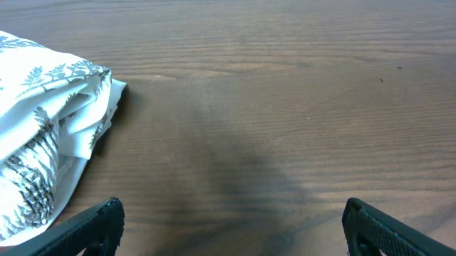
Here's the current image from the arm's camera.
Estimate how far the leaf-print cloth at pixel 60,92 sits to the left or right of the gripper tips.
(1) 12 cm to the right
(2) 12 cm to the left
(2)
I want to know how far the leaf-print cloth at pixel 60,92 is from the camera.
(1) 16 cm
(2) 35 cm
(1)
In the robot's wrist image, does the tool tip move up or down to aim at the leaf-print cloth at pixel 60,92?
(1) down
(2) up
(2)
